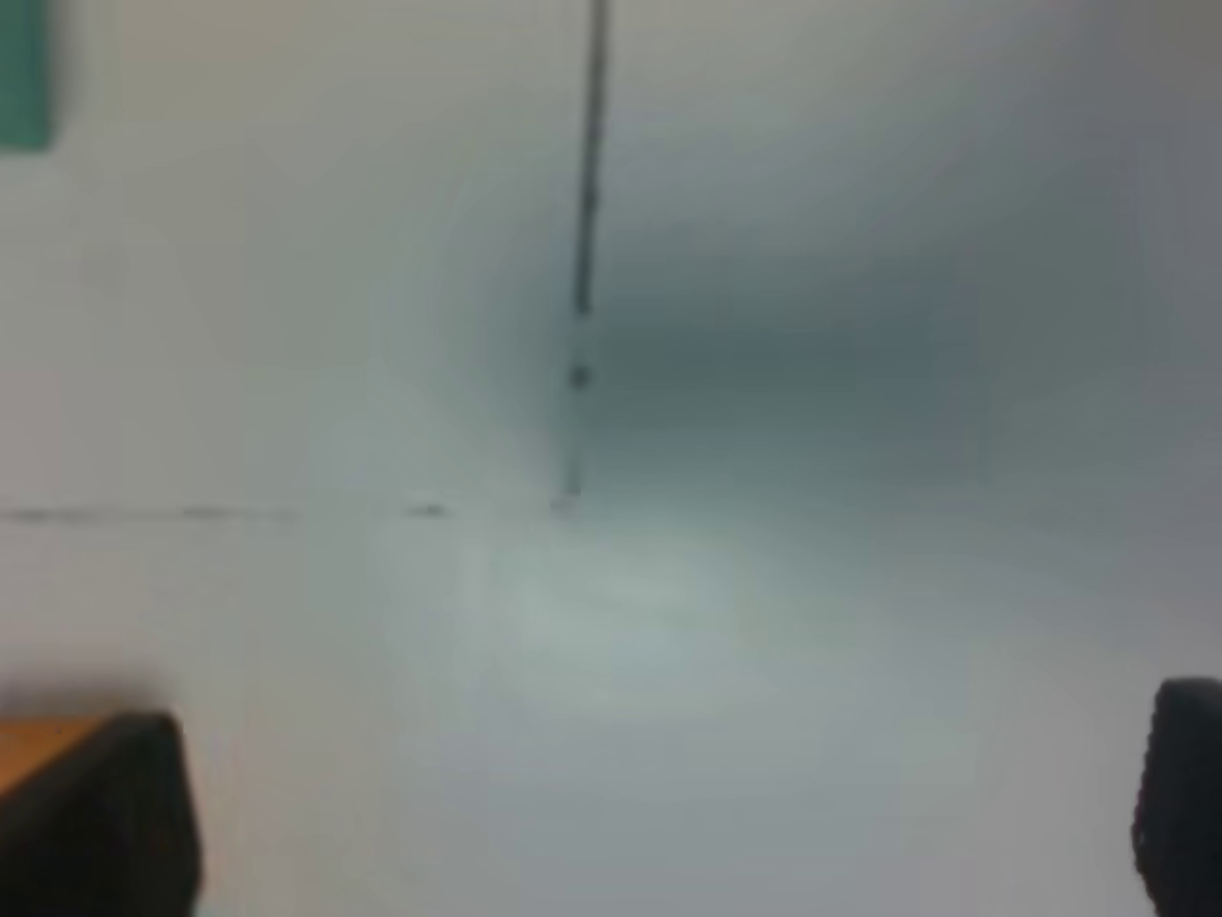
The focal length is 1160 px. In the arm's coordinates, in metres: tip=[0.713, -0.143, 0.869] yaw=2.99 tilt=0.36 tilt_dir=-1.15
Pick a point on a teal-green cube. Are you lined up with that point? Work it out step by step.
Teal-green cube: pixel (35, 62)
Where the gripper would land: (717, 570)
Error right in the image ≈ -0.124 m
Error up in the image ≈ 0.092 m
Image right, in the arm's axes = (cos(yaw), sin(yaw)) = (cos(2.99), sin(2.99)) = (-0.989, 0.151)
Image up, in the arm's axes = (-sin(yaw), cos(yaw)) = (-0.151, -0.989)
Move = error right × image right + error up × image up = -0.124 × (-0.989, 0.151) + 0.092 × (-0.151, -0.989) = (0.109, -0.110) m
New position = tip + move = (0.713, -0.143) + (0.109, -0.110) = (0.822, -0.253) m
Length of the move = √(0.109² + (-0.110)²) = 0.155 m
Lined up (within 0.02 m)? 0.155 ≥ 0.02, so no
